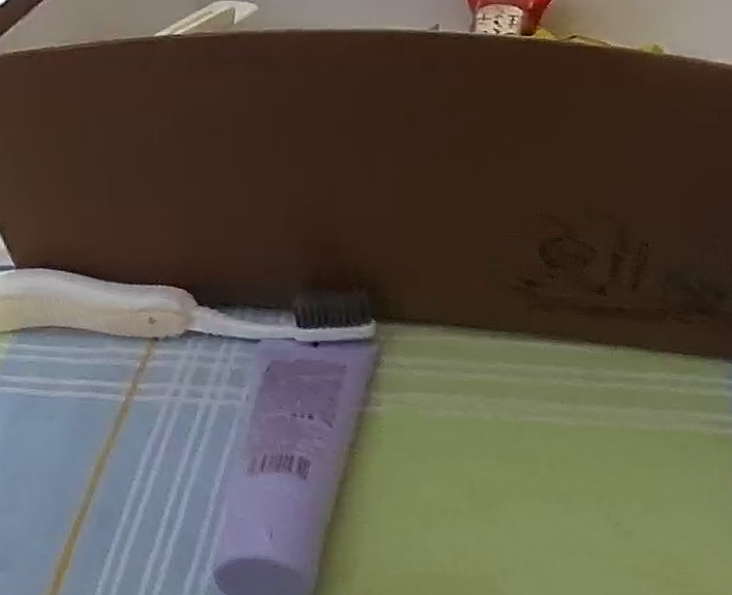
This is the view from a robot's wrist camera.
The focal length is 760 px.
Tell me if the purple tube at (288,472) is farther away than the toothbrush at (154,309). Nope.
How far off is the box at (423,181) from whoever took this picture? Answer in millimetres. The box at (423,181) sits 245 millimetres from the camera.
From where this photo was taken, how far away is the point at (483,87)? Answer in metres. The range from the camera to the point at (483,87) is 0.215 metres.
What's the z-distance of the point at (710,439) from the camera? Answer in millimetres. From the lens, the point at (710,439) is about 246 millimetres away.
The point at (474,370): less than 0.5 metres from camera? Yep.
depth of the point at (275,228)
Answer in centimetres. In camera coordinates, the point at (275,228) has a depth of 27.1 centimetres.
